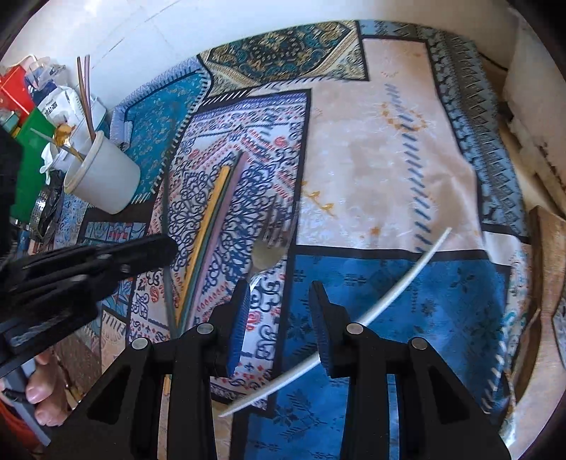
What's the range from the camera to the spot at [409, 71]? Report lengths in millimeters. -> Roughly 180 millimeters from the viewpoint.
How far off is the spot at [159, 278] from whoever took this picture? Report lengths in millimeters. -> It's about 189 millimeters away.
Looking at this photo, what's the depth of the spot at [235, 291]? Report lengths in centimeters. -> 11 centimeters from the camera.
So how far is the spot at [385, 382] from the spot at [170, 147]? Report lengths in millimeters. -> About 315 millimeters, straight-line.
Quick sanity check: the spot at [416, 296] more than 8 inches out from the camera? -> No
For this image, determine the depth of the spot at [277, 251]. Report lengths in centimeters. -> It's roughly 16 centimeters from the lens.
